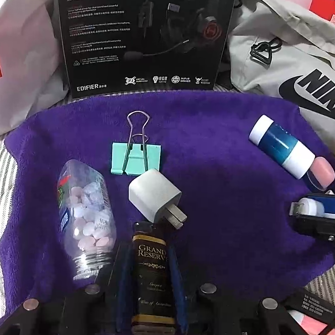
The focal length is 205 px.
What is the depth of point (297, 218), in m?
0.139
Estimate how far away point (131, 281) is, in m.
0.102
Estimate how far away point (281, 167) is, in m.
0.193
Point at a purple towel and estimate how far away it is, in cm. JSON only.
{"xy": [229, 200], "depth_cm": 16.8}
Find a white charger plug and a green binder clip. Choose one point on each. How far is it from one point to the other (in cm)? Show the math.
White charger plug: pixel (155, 195), depth ≈ 13.7 cm
Green binder clip: pixel (136, 158), depth ≈ 16.9 cm
Gap across the image ≈ 3.5 cm
Depth gap = 16.9 - 13.7 = 3.2 cm
Distance = √(gap across the image² + depth gap²) = √(3.5² + 3.2²) = 4.7 cm
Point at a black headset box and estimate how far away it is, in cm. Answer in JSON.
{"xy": [146, 27], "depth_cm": 17.6}
